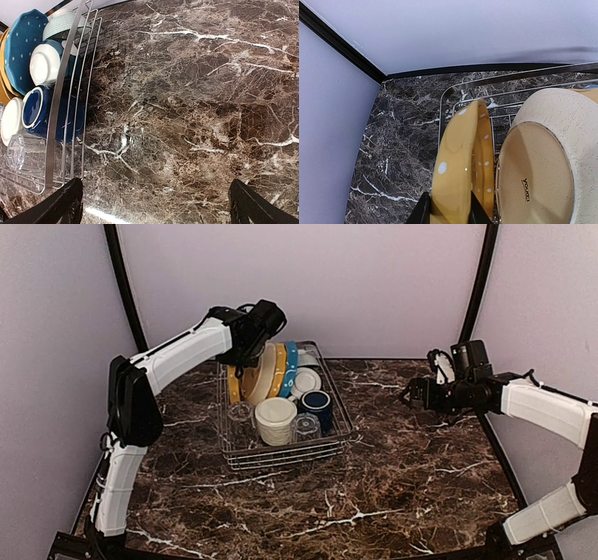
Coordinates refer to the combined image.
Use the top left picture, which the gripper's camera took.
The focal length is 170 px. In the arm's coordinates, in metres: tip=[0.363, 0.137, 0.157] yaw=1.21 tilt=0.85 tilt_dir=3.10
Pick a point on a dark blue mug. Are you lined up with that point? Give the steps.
Dark blue mug: pixel (40, 111)
Spot straight below the gripper: (191, 174)
Offset right in the image: about -0.191 m
Offset up in the image: about 0.079 m
Image right, in the arm's axes = (cos(yaw), sin(yaw)) = (cos(1.21), sin(1.21)) = (0.353, 0.936)
Image up, in the arm's axes = (-sin(yaw), cos(yaw)) = (-0.936, 0.353)
Move = offset right * image right + offset up * image up = -0.191 * (0.353, 0.936) + 0.079 * (-0.936, 0.353) = (-0.141, -0.151) m
Goal = tip + move = (0.363, 0.137) + (-0.141, -0.151) = (0.222, -0.014) m
Distance to move = sqrt((-0.141)^2 + (-0.151)^2) = 0.207 m
Lined up (within 0.02 m)? 0.207 >= 0.02, so no
